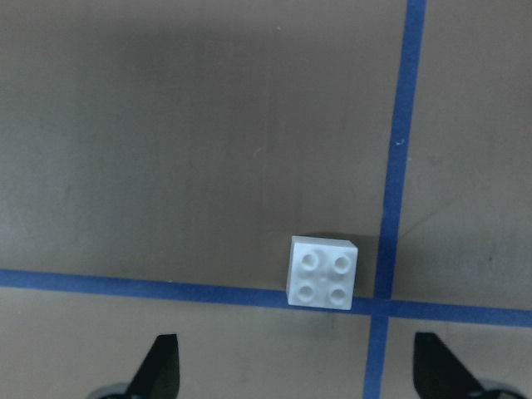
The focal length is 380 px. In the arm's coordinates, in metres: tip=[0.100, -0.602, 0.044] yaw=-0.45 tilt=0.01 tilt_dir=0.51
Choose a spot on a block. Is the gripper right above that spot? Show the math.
Block: pixel (322, 269)
Going straight down, the gripper lands at: (292, 307)
Error right in the image: about 0.015 m
Error up in the image: about 0.019 m
Image right, in the arm's axes = (cos(yaw), sin(yaw)) = (cos(-0.45), sin(-0.45)) = (0.900, -0.435)
Image up, in the arm's axes = (-sin(yaw), cos(yaw)) = (0.435, 0.900)
Move = error right * image right + error up * image up = 0.015 * (0.900, -0.435) + 0.019 * (0.435, 0.900) = (0.022, 0.011) m
Goal = tip + move = (0.100, -0.602) + (0.022, 0.011) = (0.122, -0.591) m
Distance to move = sqrt(0.022^2 + 0.011^2) = 0.025 m
Lined up (within 0.02 m)? 0.025 >= 0.02, so no
